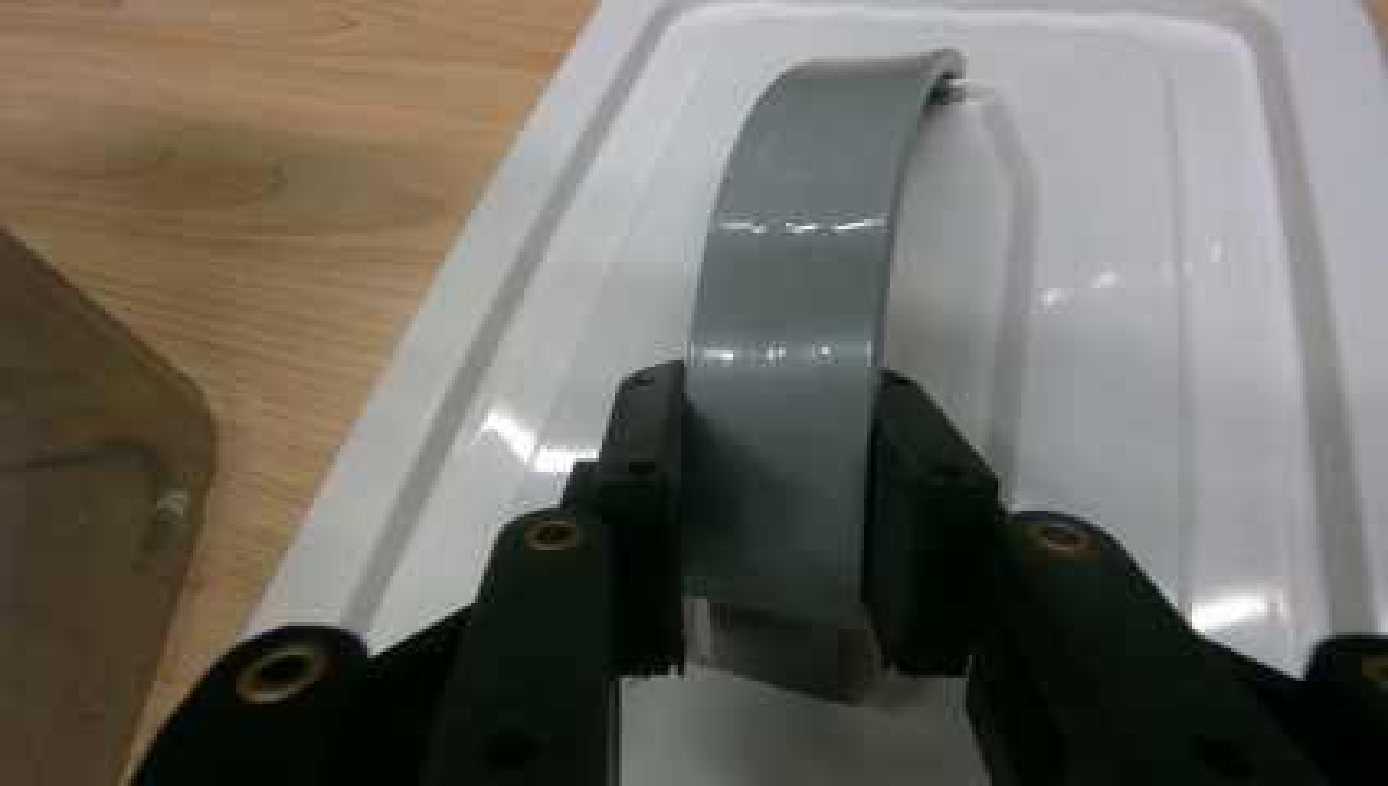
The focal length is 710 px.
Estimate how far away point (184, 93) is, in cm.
21.1
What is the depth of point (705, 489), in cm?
9.1
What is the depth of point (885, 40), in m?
0.179
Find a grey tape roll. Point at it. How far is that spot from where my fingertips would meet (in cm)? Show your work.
Where the fingertips would meet: pixel (749, 433), depth ≈ 11.2 cm
Grey tape roll: pixel (803, 227), depth ≈ 9.2 cm
Ahead = object depth - fingertip depth = 9.2 - 11.2 = -2.0 cm
Right of the fingertips ≈ 0.6 cm
Down from the fingertips ≈ -2.8 cm
Distance = sqrt(ahead^2 + right^2 + down^2) = sqrt((-2.0)^2 + 0.6^2 + (-2.8)^2) = 3.5 cm
